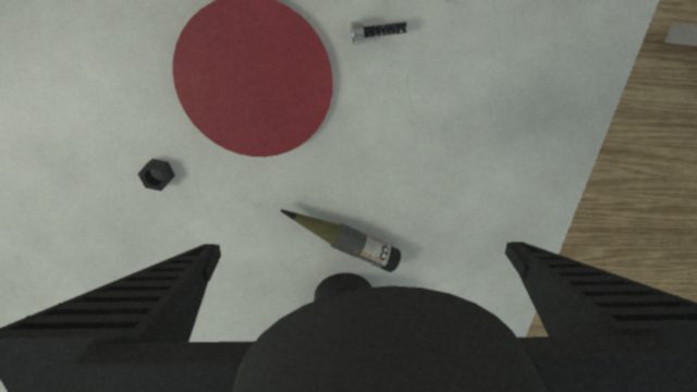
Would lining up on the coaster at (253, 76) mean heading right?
No.
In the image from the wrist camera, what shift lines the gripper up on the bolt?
1.1 centimetres to the right, 6.7 centimetres up.
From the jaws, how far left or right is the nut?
12.1 centimetres to the left.
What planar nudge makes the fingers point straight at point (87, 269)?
18.0 centimetres to the left, 8.1 centimetres down.
